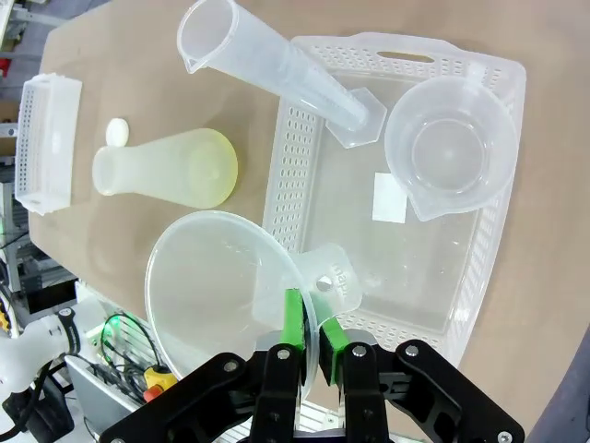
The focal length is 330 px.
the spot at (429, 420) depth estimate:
3.6 inches
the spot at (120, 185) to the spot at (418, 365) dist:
11.4 inches
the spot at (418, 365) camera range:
3.8 inches
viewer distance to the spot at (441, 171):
12.5 inches
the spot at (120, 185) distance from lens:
11.2 inches
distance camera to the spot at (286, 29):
14.2 inches
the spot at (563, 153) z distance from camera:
10.1 inches
